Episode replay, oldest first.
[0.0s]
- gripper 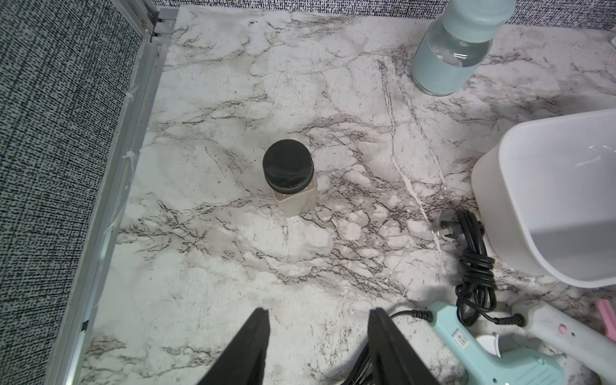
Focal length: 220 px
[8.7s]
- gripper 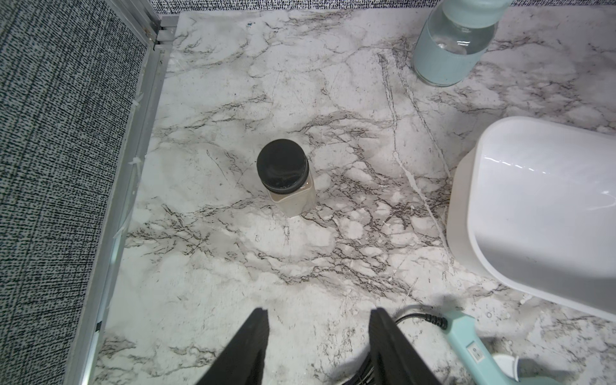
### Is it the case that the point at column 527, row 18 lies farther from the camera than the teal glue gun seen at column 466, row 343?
yes

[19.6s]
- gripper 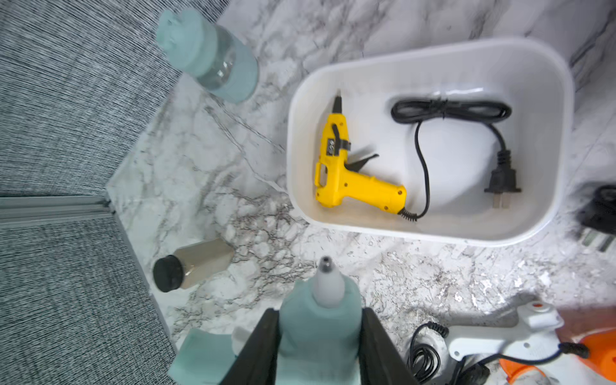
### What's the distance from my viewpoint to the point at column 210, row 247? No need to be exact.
33cm

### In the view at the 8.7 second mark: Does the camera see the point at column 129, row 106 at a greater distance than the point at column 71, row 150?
yes

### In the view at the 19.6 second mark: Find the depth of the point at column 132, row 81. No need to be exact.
39cm

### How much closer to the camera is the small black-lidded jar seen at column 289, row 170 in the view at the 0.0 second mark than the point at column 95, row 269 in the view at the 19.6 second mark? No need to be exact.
29cm

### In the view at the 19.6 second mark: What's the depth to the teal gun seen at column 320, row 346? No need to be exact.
8cm

